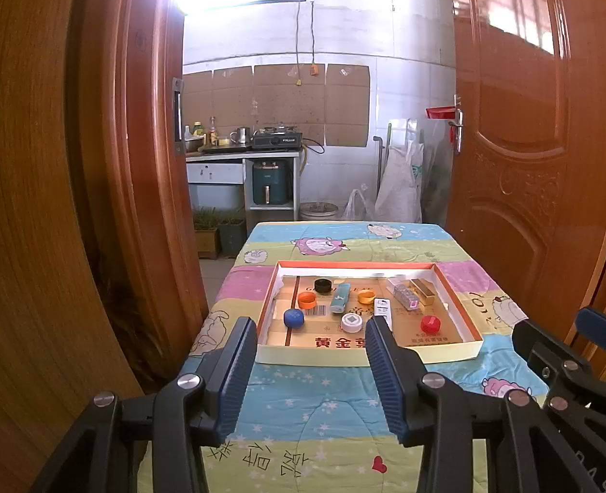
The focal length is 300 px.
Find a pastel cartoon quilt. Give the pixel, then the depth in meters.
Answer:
(316, 431), 0.261 meters

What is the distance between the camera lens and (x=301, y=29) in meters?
1.86

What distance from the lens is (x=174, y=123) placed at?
0.33m

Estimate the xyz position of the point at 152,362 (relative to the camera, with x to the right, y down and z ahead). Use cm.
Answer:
(-17.3, 13.2, 29.1)

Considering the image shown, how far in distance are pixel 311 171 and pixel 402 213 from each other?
0.87 meters

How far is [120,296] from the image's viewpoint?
0.29 meters

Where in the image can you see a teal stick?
[340,297]

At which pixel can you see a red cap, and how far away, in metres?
[431,323], 0.394 metres

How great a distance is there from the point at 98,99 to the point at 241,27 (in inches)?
91.03

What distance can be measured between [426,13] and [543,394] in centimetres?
265.5

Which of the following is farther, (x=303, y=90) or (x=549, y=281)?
(x=303, y=90)

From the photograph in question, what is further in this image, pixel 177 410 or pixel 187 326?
pixel 187 326

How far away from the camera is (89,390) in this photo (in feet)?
0.60

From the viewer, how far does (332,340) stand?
1.281 feet

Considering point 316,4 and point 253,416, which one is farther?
point 316,4

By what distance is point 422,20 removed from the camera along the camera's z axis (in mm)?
1745

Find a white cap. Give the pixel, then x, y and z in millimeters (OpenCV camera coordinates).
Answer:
(351,321), at (68, 106, 407)

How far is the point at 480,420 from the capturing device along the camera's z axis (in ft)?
0.20

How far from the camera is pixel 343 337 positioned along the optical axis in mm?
396

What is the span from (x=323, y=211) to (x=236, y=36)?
159.5cm

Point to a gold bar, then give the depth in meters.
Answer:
[424, 291], 0.464 meters

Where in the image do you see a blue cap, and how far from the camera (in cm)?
[293,318], 41.5 cm

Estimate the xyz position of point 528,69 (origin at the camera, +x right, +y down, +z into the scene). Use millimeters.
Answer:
(644, -513, 550)
